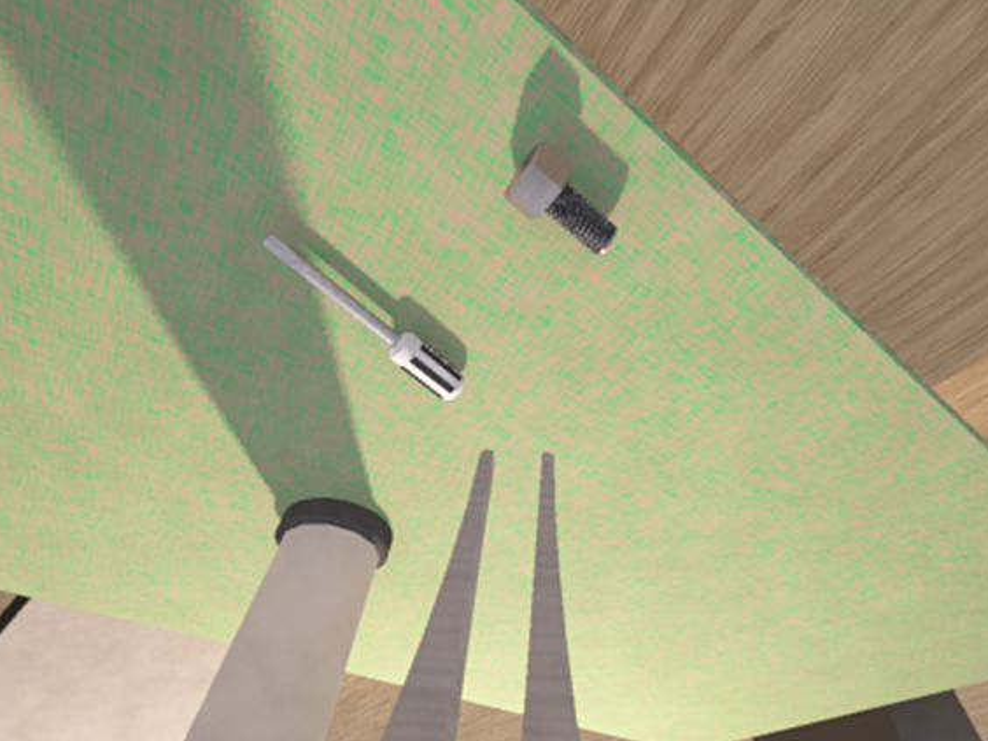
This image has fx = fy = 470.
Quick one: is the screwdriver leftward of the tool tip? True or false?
True.
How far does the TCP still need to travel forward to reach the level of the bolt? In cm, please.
11.4 cm ahead.
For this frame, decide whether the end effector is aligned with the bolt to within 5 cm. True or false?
True.
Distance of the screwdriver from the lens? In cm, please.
About 24.9 cm.
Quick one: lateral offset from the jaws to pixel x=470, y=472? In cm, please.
About 5.4 cm to the left, I think.
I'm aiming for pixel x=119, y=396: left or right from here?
I'm going with left.
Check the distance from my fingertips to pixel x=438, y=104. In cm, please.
Pixel x=438, y=104 is 15.4 cm away.
